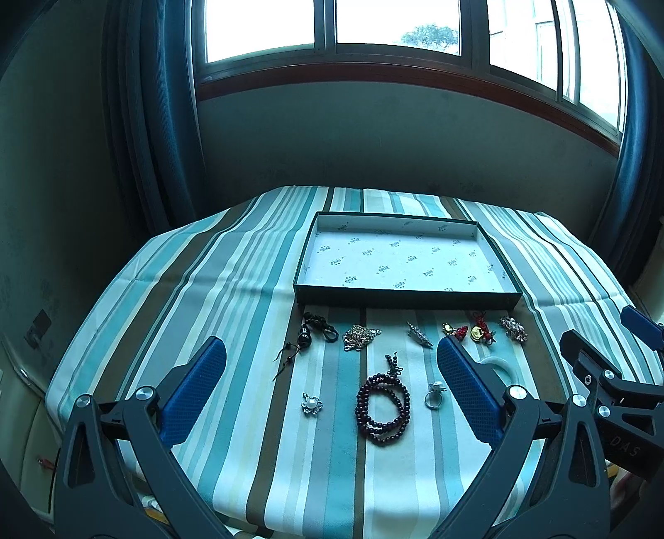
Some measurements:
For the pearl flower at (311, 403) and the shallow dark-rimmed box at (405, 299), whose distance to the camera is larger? Measured from the camera, the farther of the pearl flower at (311, 403) and the shallow dark-rimmed box at (405, 299) is the shallow dark-rimmed box.
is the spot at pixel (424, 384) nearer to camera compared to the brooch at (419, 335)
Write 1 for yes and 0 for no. 1
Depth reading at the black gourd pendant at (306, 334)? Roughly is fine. The depth at the black gourd pendant at (306, 334) is 0.29 meters.
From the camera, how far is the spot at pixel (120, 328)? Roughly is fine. Looking through the camera, the spot at pixel (120, 328) is about 0.29 meters away.
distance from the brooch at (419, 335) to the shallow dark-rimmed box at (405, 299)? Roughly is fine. The distance separating the brooch at (419, 335) and the shallow dark-rimmed box at (405, 299) is roughly 0.05 meters.
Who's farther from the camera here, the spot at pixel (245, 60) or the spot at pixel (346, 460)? Of the spot at pixel (245, 60) and the spot at pixel (346, 460), the camera is farther from the spot at pixel (245, 60).
